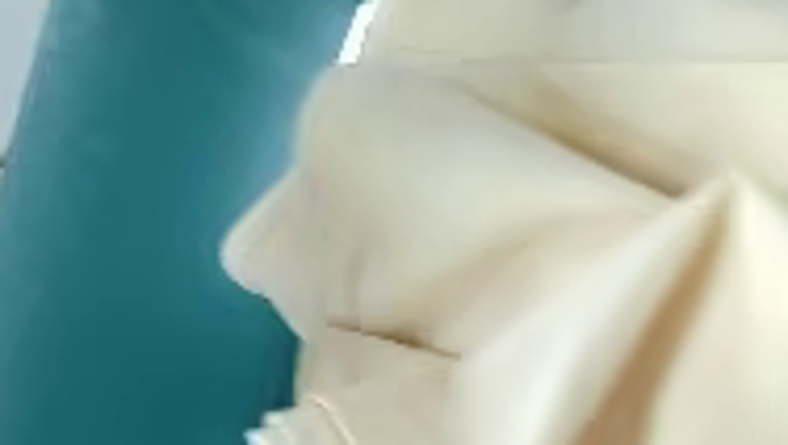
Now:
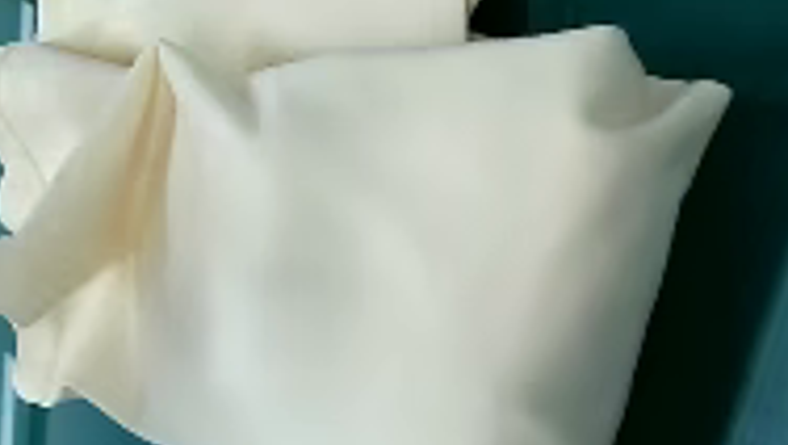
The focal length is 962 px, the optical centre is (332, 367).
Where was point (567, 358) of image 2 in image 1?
out of view
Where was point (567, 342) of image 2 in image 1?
out of view
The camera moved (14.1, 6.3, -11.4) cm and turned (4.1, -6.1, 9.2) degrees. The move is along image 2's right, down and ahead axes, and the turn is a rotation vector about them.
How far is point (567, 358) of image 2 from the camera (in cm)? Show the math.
Match in image 1: out of view, so can't triangulate
Depth by eye ~ 20.3 cm
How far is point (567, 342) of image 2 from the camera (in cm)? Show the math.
Match in image 1: out of view, so can't triangulate
Depth by eye ~ 20.2 cm
